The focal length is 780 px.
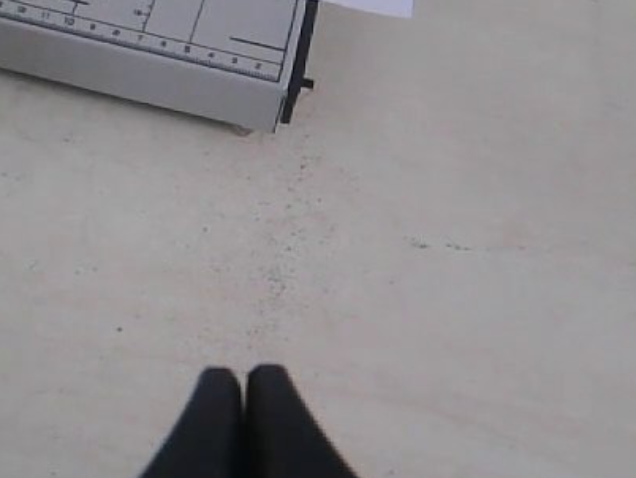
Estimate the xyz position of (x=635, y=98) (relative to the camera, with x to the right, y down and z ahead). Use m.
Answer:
(0.157, -0.070, 0.406)

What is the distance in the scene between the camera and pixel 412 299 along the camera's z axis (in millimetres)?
327

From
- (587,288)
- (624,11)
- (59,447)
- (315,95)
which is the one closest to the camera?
(59,447)

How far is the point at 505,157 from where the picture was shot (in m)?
0.372

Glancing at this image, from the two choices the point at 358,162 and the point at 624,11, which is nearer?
the point at 358,162

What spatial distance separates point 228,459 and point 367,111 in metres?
0.297

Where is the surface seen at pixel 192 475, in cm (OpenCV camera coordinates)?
(-1.4, 2.6, 8.5)

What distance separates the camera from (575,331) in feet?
1.097

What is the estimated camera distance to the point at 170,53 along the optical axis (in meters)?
0.316

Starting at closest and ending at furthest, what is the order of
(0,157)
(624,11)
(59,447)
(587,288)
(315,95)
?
(59,447) → (0,157) → (587,288) → (315,95) → (624,11)

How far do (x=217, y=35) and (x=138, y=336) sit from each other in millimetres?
129

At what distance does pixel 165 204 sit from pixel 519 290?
0.154m

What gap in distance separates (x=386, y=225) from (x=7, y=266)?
0.521ft

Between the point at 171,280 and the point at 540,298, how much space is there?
0.154 meters

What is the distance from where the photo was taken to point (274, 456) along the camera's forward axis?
9.0 cm

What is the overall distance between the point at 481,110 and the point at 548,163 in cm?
4.0

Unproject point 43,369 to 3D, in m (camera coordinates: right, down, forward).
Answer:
(-0.101, 0.048, 0.283)

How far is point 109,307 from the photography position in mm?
299

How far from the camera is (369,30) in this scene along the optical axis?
0.397m

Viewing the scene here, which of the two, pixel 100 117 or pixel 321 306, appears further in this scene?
pixel 100 117

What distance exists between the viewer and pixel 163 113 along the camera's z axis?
13.71 inches

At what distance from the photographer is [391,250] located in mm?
336

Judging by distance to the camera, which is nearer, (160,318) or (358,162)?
(160,318)
